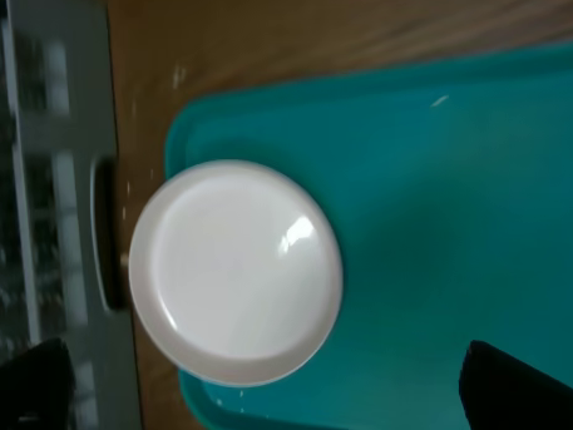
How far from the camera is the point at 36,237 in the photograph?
316 millimetres

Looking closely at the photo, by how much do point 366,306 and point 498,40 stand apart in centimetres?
21.6

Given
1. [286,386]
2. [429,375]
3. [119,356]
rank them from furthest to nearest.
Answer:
[119,356]
[286,386]
[429,375]

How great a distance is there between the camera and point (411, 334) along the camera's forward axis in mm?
320

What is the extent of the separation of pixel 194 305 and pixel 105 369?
106 mm

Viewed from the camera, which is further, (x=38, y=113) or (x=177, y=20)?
(x=177, y=20)

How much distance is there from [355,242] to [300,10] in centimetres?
19.5

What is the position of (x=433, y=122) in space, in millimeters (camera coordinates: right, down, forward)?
(108, -68, 305)

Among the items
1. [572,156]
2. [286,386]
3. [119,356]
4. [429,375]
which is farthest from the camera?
[119,356]

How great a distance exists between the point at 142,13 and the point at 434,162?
0.301 metres

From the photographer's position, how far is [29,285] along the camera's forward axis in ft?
1.015

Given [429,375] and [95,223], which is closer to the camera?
[429,375]

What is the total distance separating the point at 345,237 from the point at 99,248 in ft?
0.753

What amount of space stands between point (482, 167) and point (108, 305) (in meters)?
0.342

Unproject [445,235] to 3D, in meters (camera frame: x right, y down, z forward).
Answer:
(0.118, 0.015, 0.308)

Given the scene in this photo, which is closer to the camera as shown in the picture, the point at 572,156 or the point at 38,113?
the point at 572,156

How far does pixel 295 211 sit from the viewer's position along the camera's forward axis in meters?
0.329

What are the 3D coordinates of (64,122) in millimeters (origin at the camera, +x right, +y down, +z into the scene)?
(-194, -81, 343)

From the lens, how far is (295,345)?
0.342 m

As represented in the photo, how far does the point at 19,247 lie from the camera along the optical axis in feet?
1.375

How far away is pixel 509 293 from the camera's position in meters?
0.297

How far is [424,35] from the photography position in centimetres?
30.5

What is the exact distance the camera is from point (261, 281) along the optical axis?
350 millimetres
